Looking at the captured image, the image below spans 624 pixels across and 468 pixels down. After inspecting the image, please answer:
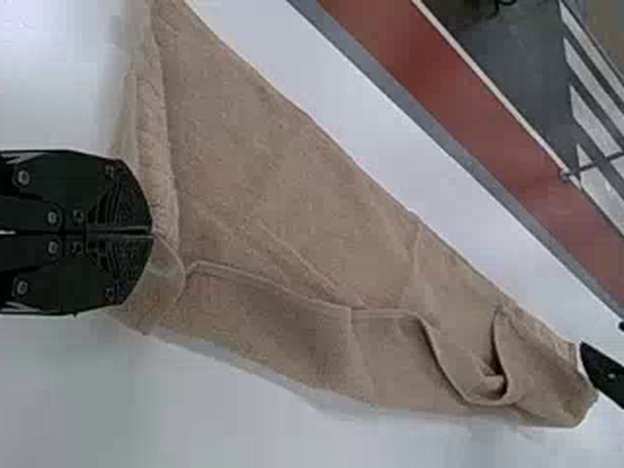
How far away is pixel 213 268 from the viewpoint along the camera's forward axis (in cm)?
34.2

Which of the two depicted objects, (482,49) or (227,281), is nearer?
(227,281)

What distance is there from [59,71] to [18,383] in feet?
0.75

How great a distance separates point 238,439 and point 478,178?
245.6 centimetres

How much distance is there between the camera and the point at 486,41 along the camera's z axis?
3.32 metres

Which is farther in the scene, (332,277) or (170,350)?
(332,277)

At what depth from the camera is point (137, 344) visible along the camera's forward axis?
29.0cm

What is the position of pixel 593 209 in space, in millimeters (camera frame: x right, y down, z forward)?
(2343, -204, 3599)

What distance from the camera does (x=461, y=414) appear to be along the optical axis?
0.48 m

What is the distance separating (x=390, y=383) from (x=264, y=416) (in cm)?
15.1

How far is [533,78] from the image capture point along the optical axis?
3728 millimetres

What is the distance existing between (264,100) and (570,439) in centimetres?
61.0

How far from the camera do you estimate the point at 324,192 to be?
452 mm

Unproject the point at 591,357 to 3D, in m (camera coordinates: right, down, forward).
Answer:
(0.327, 0.145, 0.505)

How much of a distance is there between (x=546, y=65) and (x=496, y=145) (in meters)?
1.95

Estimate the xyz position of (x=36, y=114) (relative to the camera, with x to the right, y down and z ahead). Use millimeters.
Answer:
(-200, -87, 294)

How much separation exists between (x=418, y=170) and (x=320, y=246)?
0.23 meters

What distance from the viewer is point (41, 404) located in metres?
0.24

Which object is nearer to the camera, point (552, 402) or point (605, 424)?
point (552, 402)

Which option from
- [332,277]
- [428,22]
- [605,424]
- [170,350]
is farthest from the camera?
[428,22]

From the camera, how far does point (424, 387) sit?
456 millimetres

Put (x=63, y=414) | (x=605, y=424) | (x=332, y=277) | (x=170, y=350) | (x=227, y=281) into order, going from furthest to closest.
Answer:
(x=605, y=424)
(x=332, y=277)
(x=227, y=281)
(x=170, y=350)
(x=63, y=414)

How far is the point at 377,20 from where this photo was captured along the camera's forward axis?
2.36m
